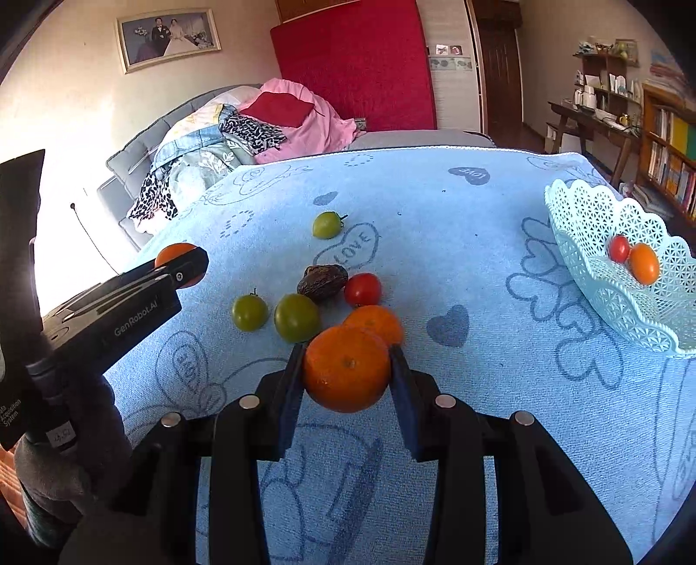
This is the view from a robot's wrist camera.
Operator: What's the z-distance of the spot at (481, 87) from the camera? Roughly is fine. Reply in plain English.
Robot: It's roughly 217 cm from the lens.
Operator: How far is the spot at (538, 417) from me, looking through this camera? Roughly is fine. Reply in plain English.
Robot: About 11 cm from the camera.
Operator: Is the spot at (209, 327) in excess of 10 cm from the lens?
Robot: Yep.
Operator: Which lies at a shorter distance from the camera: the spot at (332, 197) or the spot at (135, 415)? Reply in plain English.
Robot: The spot at (135, 415) is closest.
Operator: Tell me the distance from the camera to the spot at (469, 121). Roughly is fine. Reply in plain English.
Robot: About 249 cm from the camera.
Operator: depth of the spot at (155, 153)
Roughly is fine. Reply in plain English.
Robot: Its depth is about 125 cm.
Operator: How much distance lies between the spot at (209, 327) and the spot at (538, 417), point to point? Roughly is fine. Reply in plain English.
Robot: The distance is about 26 cm.
